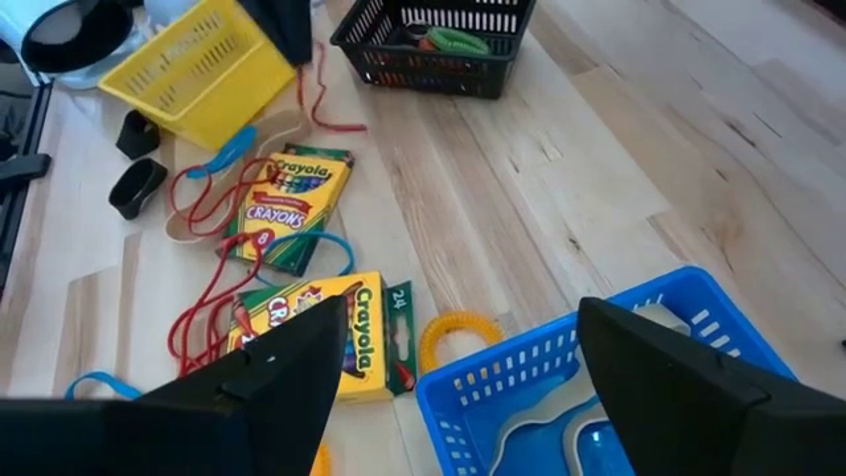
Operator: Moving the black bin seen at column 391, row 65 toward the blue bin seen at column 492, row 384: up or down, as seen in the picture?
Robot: Down
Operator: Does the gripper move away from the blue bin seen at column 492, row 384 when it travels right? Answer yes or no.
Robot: No
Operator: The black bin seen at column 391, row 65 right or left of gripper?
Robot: Left
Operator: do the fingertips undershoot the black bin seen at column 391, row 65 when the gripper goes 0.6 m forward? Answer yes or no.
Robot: No
